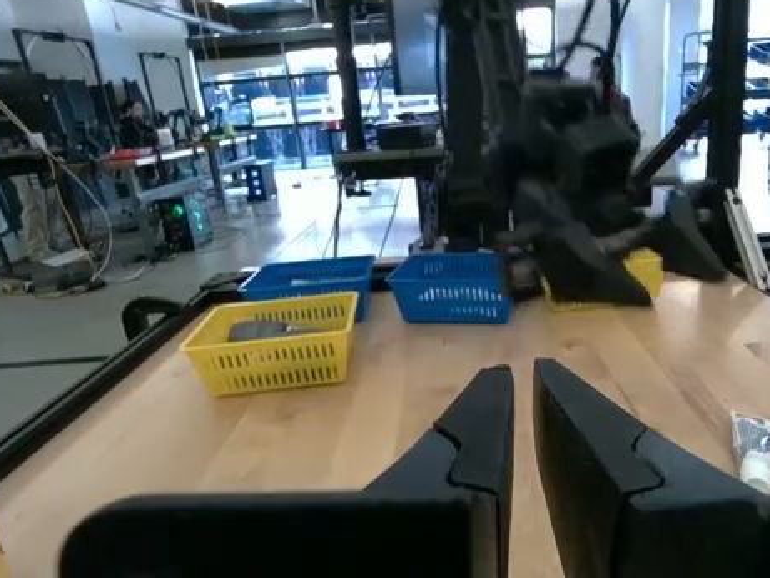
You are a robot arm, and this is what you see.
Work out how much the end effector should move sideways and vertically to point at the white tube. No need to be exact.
19 centimeters to the right, 17 centimeters down
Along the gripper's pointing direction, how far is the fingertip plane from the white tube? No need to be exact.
22 centimeters
